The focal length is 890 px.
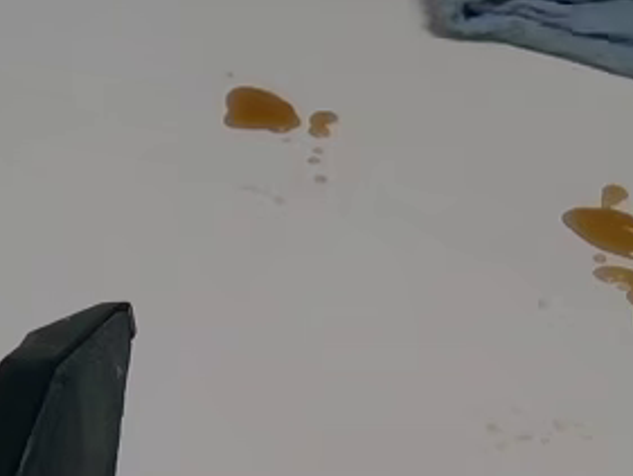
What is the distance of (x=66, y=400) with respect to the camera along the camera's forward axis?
101 mm

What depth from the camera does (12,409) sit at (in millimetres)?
95

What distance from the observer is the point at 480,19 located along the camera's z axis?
1.375 feet

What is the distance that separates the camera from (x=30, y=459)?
3.51 inches

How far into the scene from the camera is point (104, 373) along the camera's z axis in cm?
11.5
